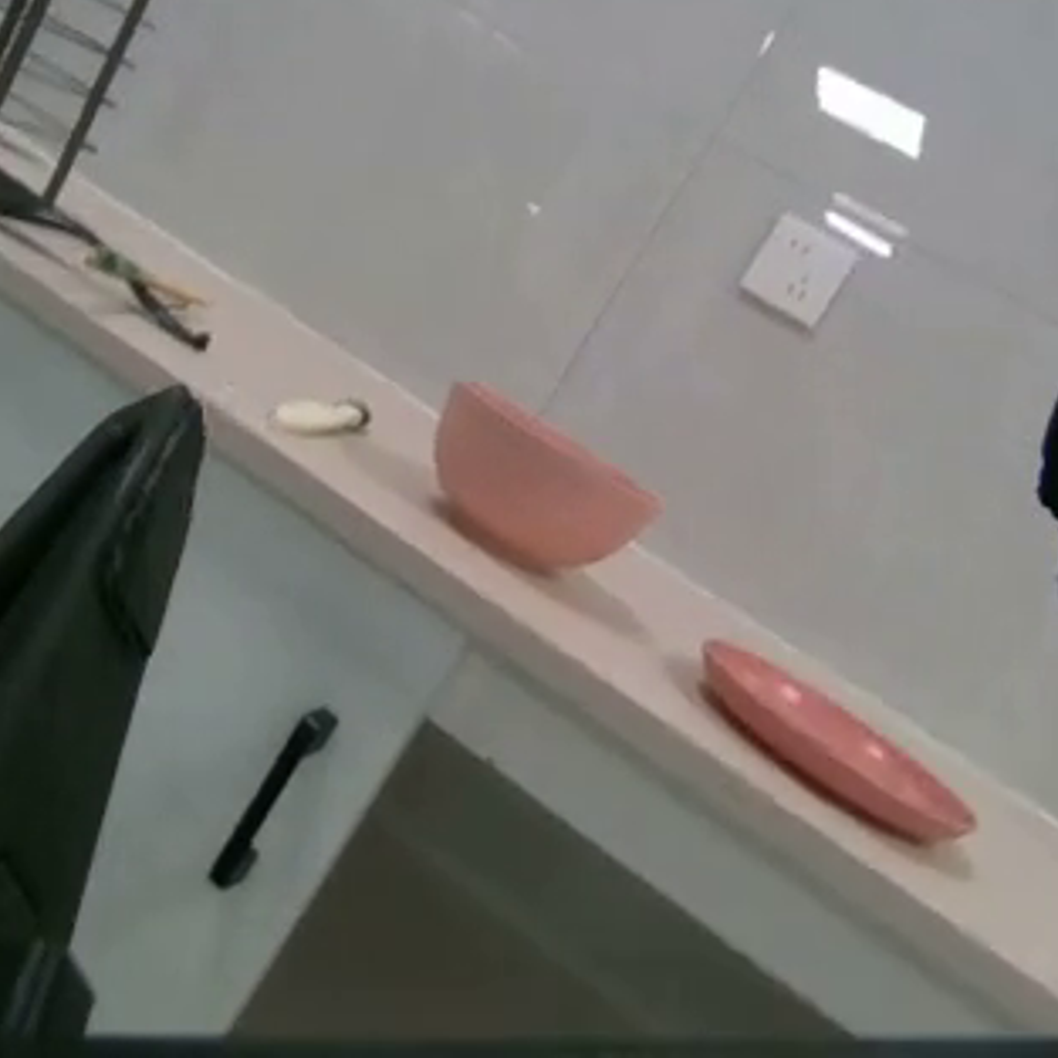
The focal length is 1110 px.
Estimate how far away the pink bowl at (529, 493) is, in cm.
64.0
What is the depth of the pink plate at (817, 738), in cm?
53.5
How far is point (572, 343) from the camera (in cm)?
113.0
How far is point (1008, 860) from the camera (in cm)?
65.4
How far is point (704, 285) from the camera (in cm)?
109.4
